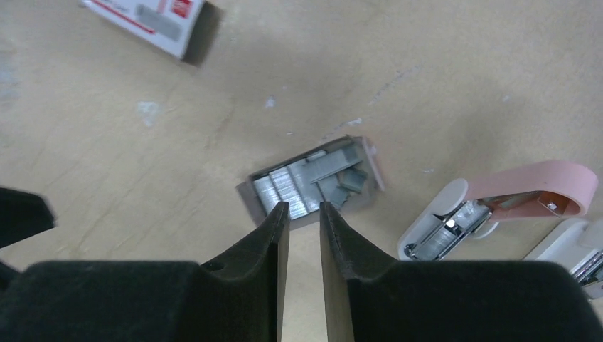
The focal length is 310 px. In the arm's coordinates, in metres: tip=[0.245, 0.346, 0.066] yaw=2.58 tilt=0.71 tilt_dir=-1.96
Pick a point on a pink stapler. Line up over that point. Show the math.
Pink stapler: pixel (545, 189)
Spot straight below the gripper: (315, 185)
Offset right in the image: about 0.100 m
Offset up in the image: about 0.014 m
Image right, in the arm's axes = (cos(yaw), sin(yaw)) = (cos(2.58), sin(2.58)) = (-0.846, 0.533)
Image up, in the arm's axes = (-sin(yaw), cos(yaw)) = (-0.533, -0.846)
Move = offset right * image right + offset up * image up = 0.100 * (-0.846, 0.533) + 0.014 * (-0.533, -0.846) = (-0.092, 0.041) m
Target = tip + move = (0.245, 0.346) + (-0.092, 0.041) = (0.153, 0.387) m
Length of the move = sqrt((-0.092)^2 + 0.041^2) = 0.101 m
Lined up to begin with (within 0.02 m)? 0.101 >= 0.02, so no
